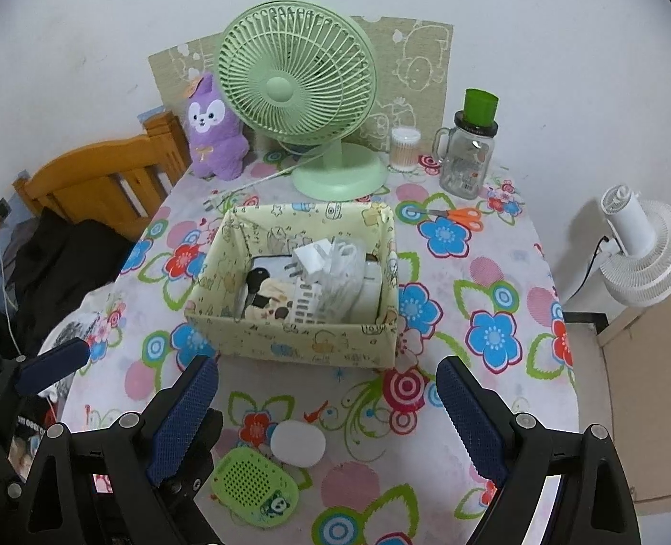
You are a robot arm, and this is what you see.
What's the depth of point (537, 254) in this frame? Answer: 392 mm.
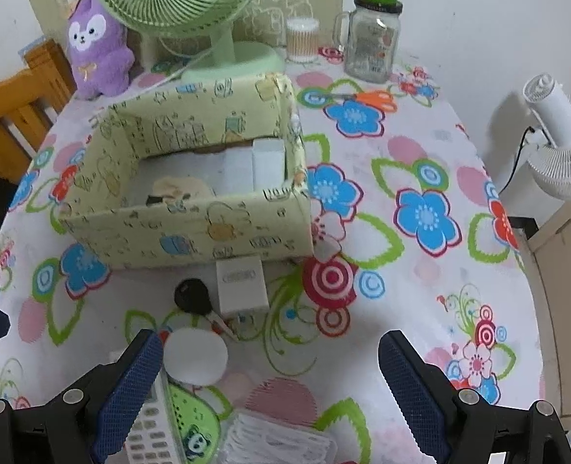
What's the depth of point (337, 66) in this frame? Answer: 460 mm.
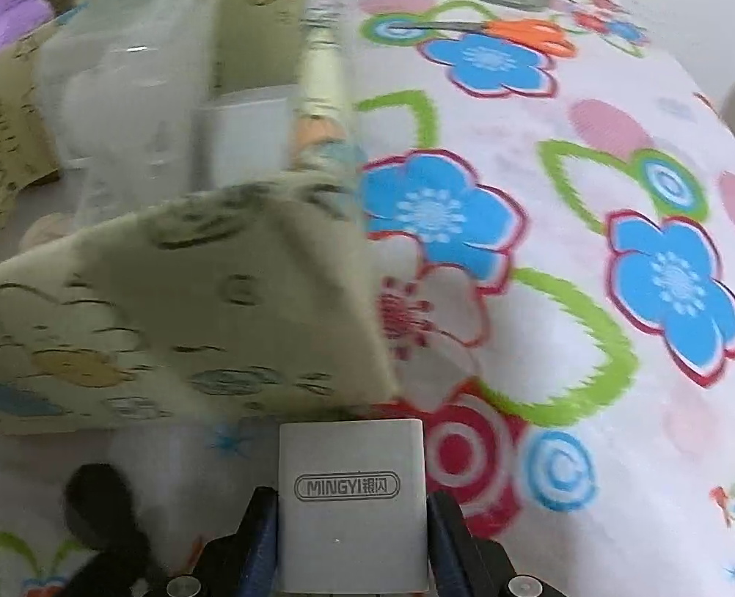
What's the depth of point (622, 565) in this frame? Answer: 113 mm.
